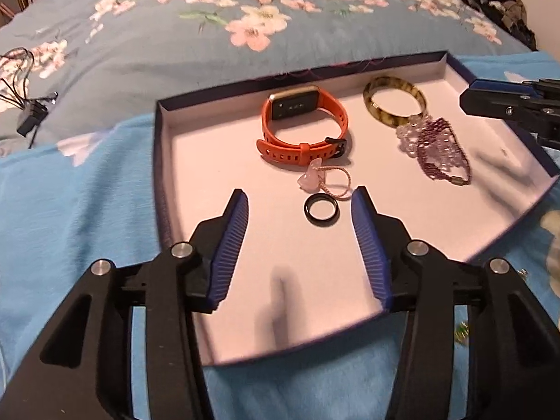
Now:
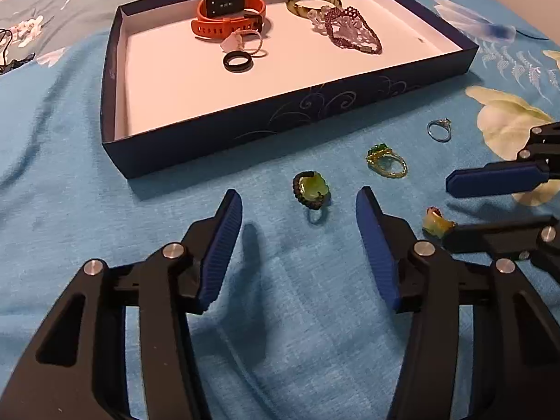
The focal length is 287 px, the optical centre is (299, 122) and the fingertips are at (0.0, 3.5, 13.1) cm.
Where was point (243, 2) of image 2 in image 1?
[316, 103]
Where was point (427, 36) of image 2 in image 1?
[511, 147]
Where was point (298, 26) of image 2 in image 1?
[381, 137]
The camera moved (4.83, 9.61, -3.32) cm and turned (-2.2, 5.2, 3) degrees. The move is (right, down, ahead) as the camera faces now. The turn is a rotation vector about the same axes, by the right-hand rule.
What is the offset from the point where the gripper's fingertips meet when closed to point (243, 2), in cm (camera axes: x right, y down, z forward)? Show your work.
Match in image 1: (316, 103)
Lens distortion: too large to triangulate
Depth by eye: about 26.8 cm
Right of the camera: about -5.7 cm
Down from the camera: about -12.1 cm
From the fingertips = (right, down, depth) - fingertips = (-5.7, -12.1, 26.8) - (0.0, 3.5, 13.1) = (-5.7, -15.6, 13.7) cm
Is that point where the fingertips would close? no
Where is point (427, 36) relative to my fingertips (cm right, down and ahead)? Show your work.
Match in image 1: (511, 147)
Lens distortion: too large to triangulate
Depth by eye: about 27.6 cm
Right of the camera: about 13.8 cm
Down from the camera: about -9.2 cm
From the fingertips = (right, down, depth) - fingertips = (13.8, -9.2, 27.6) - (0.0, 3.5, 13.1) = (13.8, -12.7, 14.5) cm
Is that point where the fingertips would close? no
